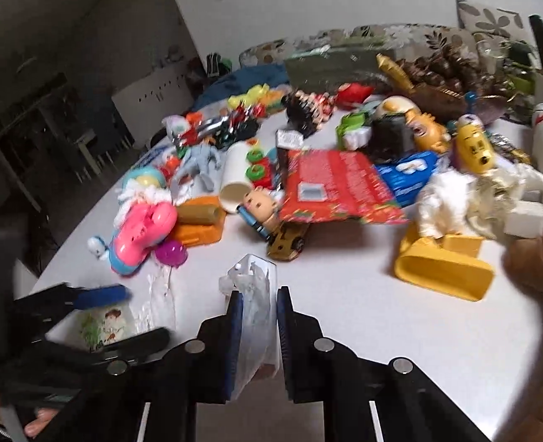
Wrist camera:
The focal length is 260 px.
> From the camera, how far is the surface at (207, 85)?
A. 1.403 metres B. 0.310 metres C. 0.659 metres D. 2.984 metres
D.
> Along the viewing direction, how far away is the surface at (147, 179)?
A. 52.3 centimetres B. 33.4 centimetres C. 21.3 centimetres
B.
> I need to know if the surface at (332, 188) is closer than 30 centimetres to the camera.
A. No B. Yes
B.
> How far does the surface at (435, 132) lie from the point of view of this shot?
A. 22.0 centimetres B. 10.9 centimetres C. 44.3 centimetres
A.
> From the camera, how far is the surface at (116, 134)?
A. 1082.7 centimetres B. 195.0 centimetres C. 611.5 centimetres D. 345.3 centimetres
D.
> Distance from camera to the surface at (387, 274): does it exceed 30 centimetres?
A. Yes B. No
B.
